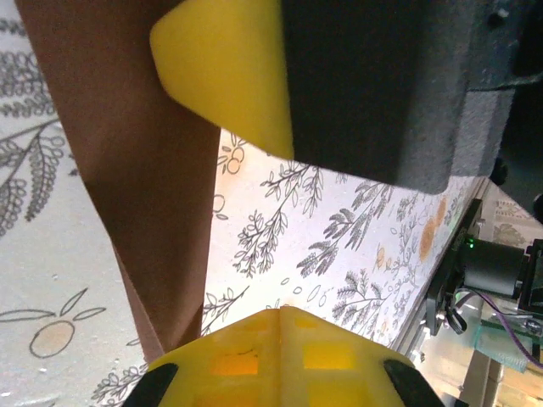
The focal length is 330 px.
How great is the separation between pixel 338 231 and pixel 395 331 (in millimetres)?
160

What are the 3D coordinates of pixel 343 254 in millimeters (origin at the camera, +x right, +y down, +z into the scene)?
(36, 27, 174)

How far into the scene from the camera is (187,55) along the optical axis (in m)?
0.07

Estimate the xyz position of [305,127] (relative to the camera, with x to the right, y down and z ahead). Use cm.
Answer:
(0.6, -1.4, 6.2)

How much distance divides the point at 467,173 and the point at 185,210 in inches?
2.78

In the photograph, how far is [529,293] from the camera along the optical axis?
0.33 meters

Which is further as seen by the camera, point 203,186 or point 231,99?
point 203,186

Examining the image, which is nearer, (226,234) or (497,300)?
(226,234)

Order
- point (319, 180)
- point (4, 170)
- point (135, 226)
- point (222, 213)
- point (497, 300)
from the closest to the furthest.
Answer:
point (4, 170)
point (135, 226)
point (222, 213)
point (319, 180)
point (497, 300)

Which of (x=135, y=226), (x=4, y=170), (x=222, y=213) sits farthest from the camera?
(x=222, y=213)

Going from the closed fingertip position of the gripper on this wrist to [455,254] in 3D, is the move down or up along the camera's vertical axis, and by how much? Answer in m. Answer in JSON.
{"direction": "down", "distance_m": 0.023}

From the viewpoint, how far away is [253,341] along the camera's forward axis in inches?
2.85

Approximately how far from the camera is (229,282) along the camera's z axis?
0.11 meters

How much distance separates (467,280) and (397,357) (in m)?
0.37

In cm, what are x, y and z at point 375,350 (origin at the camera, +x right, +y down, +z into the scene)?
(2.1, 3.0, 6.7)

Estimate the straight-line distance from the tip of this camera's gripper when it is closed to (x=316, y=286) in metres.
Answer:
0.07

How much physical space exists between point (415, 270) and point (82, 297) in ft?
0.89

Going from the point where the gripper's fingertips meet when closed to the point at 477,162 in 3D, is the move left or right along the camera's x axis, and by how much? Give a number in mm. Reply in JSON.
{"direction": "right", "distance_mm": 42}

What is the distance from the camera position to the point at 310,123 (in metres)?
0.06

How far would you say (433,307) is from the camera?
0.34 metres

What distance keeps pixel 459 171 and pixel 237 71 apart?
0.05 metres

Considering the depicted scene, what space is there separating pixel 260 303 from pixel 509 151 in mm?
94

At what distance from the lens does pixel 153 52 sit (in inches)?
2.92

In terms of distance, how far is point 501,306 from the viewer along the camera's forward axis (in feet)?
1.20

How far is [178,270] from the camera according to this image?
93mm

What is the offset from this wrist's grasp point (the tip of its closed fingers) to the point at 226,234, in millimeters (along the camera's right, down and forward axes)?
(-17, -24, 13)

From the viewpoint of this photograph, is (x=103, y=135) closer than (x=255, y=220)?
Yes
